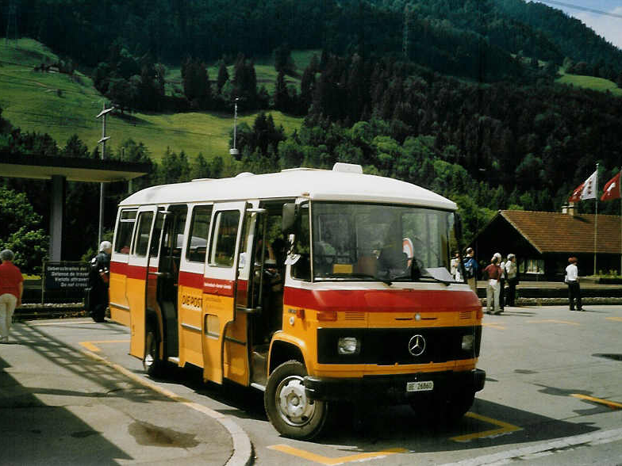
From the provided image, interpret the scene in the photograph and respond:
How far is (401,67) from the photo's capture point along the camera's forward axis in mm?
60477

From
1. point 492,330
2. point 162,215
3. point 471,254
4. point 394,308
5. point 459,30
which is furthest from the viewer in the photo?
point 459,30

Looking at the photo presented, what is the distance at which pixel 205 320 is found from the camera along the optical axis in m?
8.99

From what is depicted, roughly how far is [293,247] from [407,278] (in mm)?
1231

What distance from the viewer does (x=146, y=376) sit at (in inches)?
420

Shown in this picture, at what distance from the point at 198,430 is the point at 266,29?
55.0 meters

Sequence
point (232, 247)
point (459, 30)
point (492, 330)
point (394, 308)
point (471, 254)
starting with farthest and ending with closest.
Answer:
point (459, 30), point (471, 254), point (492, 330), point (232, 247), point (394, 308)

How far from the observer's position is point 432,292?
24.4 ft

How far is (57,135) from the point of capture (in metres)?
75.2

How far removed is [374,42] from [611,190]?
29.9 metres

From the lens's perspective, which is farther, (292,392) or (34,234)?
(34,234)

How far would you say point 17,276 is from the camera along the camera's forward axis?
1266 cm

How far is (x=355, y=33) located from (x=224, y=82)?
17478mm

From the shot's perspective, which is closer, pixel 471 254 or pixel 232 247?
pixel 232 247

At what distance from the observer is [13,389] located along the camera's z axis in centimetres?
897

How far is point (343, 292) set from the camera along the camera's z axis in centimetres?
705

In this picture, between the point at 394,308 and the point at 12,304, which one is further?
the point at 12,304

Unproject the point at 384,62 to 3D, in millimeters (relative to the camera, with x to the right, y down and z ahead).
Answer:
(6181, -14398, 60226)

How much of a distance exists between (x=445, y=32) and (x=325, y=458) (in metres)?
43.7

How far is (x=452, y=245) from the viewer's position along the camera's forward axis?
8096 millimetres

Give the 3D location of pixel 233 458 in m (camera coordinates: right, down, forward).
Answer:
(-0.70, 2.05, 6.50)

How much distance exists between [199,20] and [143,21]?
8.38 meters

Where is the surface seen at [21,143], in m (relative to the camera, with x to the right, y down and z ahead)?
(-17.45, -5.42, 43.01)
